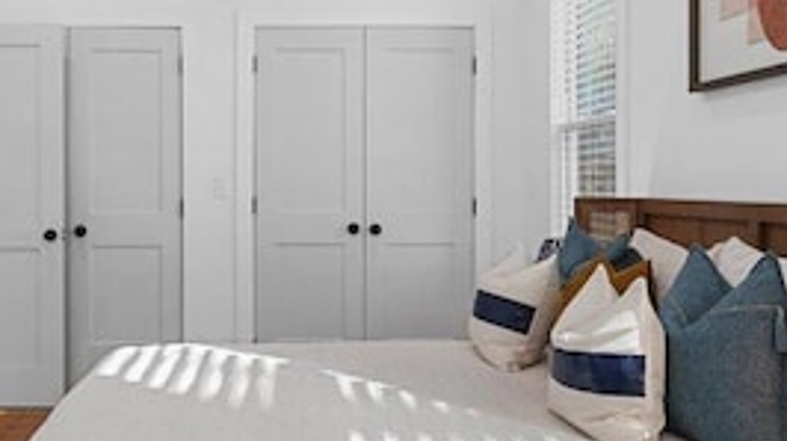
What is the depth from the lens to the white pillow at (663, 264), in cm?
271.1
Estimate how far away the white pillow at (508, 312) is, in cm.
295.5
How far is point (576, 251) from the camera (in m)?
3.006
